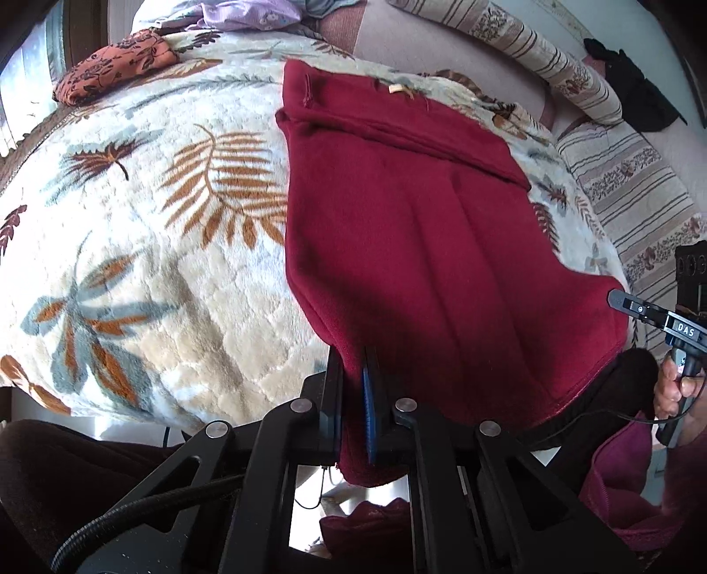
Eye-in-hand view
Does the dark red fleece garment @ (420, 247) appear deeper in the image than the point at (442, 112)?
No.
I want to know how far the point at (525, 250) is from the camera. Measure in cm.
26.1 centimetres.
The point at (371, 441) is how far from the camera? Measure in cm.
6.8 centimetres.
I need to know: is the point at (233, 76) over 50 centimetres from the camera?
No.
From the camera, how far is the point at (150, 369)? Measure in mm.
133 millimetres.
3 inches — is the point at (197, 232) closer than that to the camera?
No.
